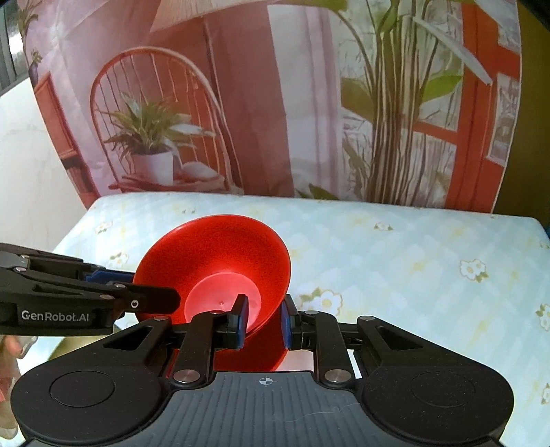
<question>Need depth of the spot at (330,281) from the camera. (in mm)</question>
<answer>Along the camera's viewing axis, the spot at (330,281) is 283 millimetres out.</answer>
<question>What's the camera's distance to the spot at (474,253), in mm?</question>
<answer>The depth of the spot at (474,253) is 263 millimetres.</answer>
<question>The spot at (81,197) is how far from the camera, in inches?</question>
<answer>The spot at (81,197) has a depth from the camera of 31.8 inches.</answer>
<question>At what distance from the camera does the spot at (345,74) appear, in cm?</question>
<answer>The spot at (345,74) has a depth from the camera of 30.9 centimetres.</answer>
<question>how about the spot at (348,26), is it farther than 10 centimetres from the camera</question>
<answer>yes</answer>
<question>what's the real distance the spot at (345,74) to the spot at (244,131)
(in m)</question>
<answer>Straight-line distance, the spot at (345,74) to the spot at (244,131): 0.210 metres.</answer>
